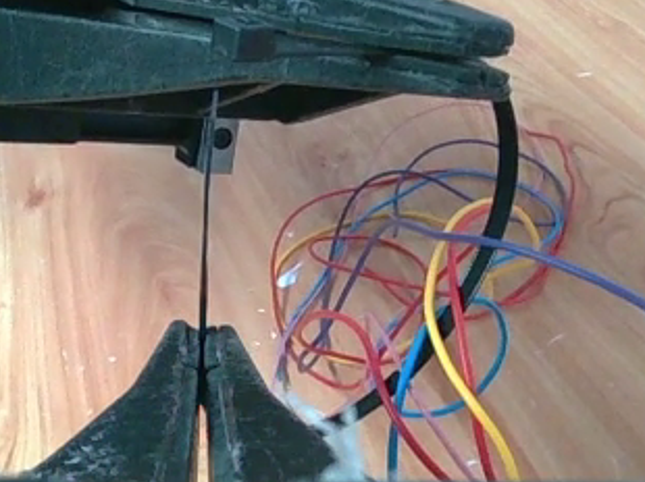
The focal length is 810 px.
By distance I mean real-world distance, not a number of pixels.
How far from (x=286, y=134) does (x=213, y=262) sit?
98 millimetres

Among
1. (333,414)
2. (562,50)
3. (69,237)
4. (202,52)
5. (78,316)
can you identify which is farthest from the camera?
(562,50)

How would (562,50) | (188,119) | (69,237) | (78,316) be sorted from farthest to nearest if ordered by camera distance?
(562,50) → (69,237) → (78,316) → (188,119)

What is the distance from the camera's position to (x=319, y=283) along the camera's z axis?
365 mm

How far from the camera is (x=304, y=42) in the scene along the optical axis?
14.2 centimetres

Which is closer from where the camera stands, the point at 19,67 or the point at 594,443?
the point at 19,67

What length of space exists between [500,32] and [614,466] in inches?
7.71

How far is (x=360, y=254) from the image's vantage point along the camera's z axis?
1.224 ft

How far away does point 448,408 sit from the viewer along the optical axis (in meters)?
0.308

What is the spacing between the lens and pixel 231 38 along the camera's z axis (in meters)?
0.141

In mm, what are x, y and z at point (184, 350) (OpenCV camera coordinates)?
(-22, 17, 124)

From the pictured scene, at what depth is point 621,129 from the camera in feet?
1.312

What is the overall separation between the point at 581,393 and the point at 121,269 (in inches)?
8.50

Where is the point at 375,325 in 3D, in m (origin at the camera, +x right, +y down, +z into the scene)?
(0.021, 0.035, 0.343)

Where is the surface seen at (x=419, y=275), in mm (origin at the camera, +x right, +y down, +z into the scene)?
(40, 15, 359)

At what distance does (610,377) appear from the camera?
0.307 metres

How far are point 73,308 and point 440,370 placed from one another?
6.95 inches

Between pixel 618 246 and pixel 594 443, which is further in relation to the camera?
pixel 618 246

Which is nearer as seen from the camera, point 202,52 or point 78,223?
point 202,52

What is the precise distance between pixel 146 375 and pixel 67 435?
23.9cm

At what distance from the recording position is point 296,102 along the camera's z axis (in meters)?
0.192

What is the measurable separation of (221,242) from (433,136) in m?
0.121

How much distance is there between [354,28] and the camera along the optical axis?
13.9 cm
